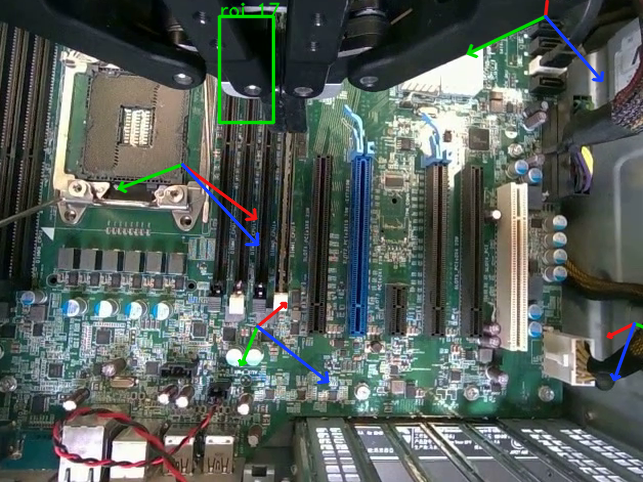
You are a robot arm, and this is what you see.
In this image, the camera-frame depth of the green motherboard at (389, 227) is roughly 21.2 cm.
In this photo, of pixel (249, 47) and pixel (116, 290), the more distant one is pixel (116, 290).
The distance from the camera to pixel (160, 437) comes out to 18.4 cm.
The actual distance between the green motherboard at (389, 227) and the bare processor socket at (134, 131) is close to 13.9 cm.
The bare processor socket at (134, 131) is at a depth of 20.2 cm.
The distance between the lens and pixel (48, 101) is 20.0 cm.
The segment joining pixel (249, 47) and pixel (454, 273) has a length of 16.3 cm.
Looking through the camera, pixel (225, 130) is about 20.5 cm away.
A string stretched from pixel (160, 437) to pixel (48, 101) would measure 17.4 cm.
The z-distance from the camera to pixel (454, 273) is 21.3 cm.
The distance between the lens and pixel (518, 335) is 20.0 cm.
